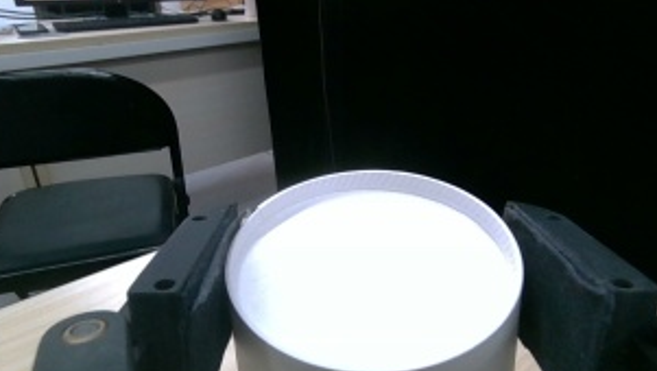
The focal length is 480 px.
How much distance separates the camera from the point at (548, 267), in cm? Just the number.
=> 8.4
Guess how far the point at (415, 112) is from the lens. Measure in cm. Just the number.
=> 132.6
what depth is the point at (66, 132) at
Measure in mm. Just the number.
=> 812
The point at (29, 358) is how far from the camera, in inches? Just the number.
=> 13.5
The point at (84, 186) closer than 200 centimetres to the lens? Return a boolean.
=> true
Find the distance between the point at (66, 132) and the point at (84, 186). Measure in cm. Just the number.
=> 38.1
